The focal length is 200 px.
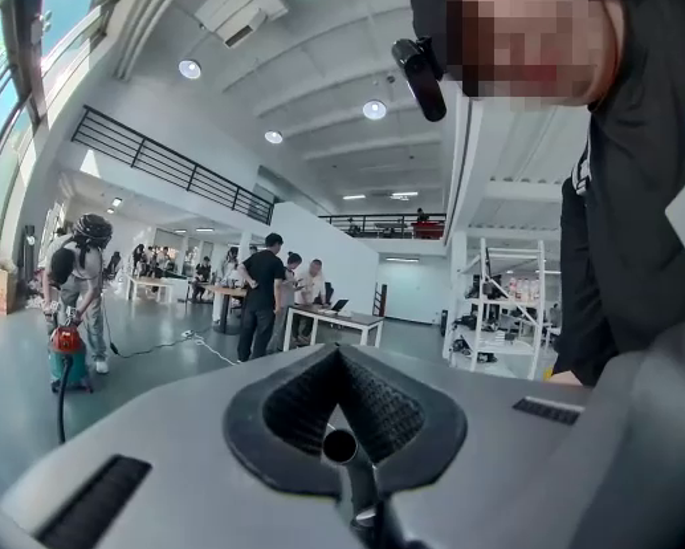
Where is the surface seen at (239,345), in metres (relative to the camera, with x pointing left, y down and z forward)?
(1.235, 0.886, 2.235)

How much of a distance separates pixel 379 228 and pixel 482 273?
17.484 feet

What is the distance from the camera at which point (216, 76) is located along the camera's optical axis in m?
3.24

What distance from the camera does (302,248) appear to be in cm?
573.7

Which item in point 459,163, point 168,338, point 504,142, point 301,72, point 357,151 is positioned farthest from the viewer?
point 357,151

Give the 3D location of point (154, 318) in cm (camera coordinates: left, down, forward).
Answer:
(336.8, 91.5, 280.8)

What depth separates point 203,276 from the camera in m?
5.20

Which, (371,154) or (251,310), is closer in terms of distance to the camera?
(251,310)

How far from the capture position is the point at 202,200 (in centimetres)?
440.6

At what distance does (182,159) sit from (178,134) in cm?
68.1

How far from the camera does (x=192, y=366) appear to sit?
1845 millimetres

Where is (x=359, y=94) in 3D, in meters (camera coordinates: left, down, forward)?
(-0.516, -4.836, 4.165)

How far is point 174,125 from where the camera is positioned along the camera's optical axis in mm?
3196

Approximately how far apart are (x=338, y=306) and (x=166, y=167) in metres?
5.14

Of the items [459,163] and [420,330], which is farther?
[420,330]

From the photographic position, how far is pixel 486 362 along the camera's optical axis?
2.18 metres

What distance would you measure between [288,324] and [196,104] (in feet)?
19.93

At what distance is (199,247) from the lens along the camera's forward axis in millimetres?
7087

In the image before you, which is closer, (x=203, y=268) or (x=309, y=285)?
(x=309, y=285)

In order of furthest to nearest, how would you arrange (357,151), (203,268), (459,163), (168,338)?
(357,151) → (203,268) → (168,338) → (459,163)

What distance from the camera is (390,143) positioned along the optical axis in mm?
5871

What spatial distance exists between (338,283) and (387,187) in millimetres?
6004

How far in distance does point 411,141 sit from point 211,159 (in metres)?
6.29
